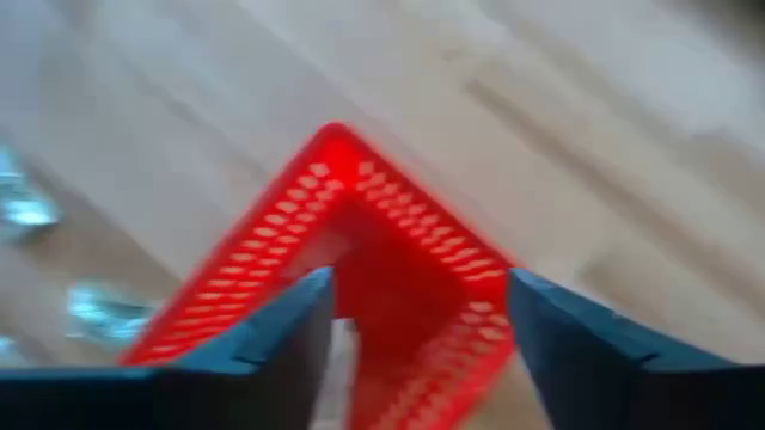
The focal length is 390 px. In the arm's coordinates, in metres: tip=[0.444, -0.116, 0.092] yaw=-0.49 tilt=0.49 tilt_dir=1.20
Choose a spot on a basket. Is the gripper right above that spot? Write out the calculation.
Basket: pixel (395, 239)
Where the gripper would land: (417, 274)
Offset right in the picture ≈ -0.011 m
Offset up in the picture ≈ 0.018 m
Picture right, in the arm's axes = (cos(yaw), sin(yaw)) = (cos(-0.49), sin(-0.49)) = (0.882, -0.471)
Picture up, in the arm's axes = (-sin(yaw), cos(yaw)) = (0.471, 0.882)
Move = offset right × picture right + offset up × picture up = -0.011 × (0.882, -0.471) + 0.018 × (0.471, 0.882) = (-0.001, 0.021) m
Goal = tip + move = (0.444, -0.116) + (-0.001, 0.021) = (0.443, -0.095) m
Distance to move = √((-0.001)² + 0.021²) = 0.021 m
Lined up (within 0.02 m)? 0.021 ≥ 0.02, so no
